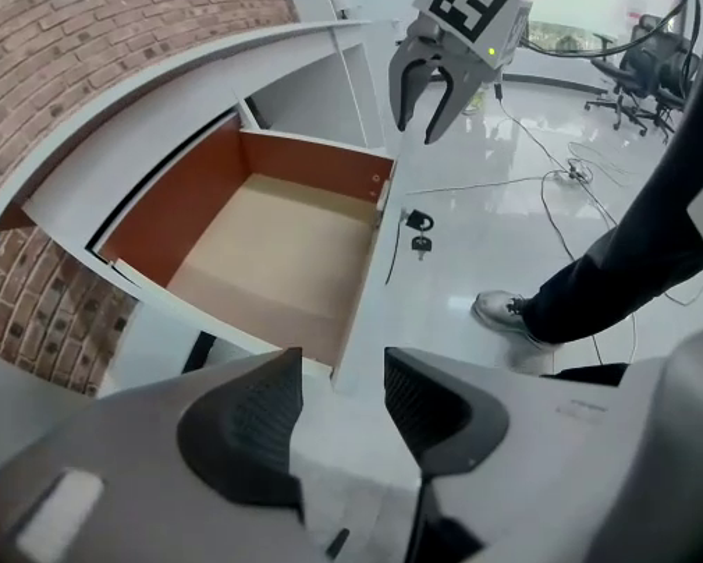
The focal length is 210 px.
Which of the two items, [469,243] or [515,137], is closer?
[469,243]

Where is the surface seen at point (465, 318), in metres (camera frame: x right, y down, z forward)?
(0.345, 0.119, 0.606)

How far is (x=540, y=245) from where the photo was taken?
0.63 metres

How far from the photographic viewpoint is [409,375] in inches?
3.15

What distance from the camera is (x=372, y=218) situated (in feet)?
1.10

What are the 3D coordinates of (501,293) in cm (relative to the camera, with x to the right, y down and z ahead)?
(43.3, 4.5, 54.5)

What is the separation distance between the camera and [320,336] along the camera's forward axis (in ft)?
0.87

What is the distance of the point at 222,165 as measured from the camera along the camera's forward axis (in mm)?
276

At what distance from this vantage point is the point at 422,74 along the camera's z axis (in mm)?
170

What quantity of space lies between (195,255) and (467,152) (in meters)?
1.28

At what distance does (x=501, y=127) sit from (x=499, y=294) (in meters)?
1.27

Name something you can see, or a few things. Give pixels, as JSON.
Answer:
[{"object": "curved white desk", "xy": [170, 81]}]

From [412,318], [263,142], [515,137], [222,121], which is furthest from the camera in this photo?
[515,137]

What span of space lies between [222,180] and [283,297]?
0.23 metres

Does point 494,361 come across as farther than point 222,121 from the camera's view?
Yes

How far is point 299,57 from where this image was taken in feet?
1.04

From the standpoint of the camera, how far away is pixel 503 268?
636 millimetres

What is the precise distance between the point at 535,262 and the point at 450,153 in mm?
730
